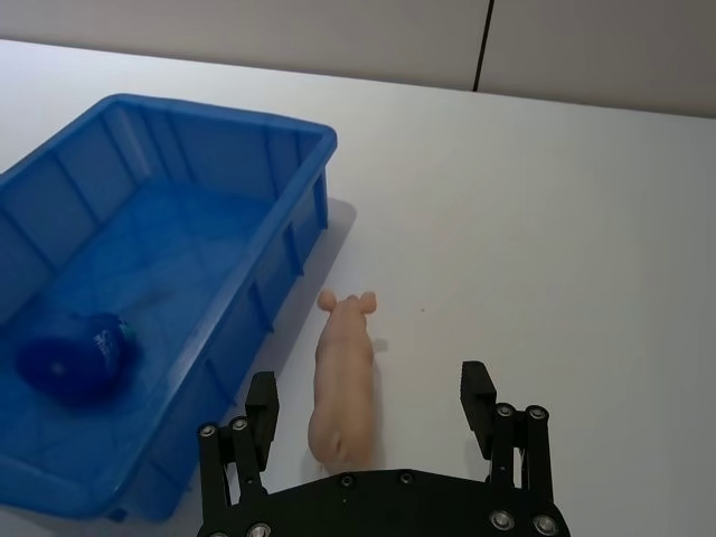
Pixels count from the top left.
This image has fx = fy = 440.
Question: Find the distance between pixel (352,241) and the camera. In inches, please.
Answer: Roughly 12.6 in.

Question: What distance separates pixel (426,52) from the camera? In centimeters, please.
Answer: 44.4 cm or so.

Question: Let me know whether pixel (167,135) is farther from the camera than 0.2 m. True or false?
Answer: True

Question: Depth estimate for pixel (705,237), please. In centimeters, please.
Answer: Maybe 32.0 cm.

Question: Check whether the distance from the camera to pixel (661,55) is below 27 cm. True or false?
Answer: False

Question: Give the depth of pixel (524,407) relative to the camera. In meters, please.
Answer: That's 0.239 m.

